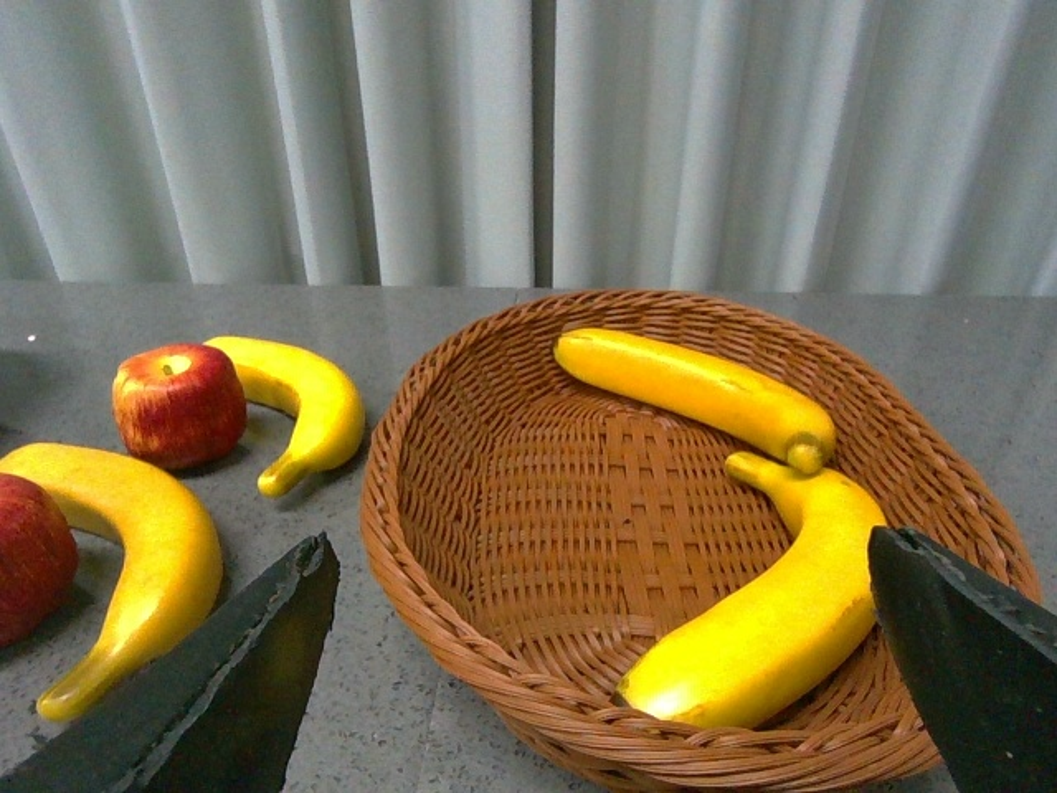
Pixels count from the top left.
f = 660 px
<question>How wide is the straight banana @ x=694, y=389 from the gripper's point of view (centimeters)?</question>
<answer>Around 3.9 centimeters</answer>
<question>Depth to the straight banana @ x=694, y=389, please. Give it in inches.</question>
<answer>Around 15.0 inches</answer>
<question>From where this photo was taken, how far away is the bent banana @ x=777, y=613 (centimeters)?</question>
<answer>Around 22.9 centimeters</answer>
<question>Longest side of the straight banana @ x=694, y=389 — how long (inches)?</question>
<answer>Around 6.9 inches</answer>
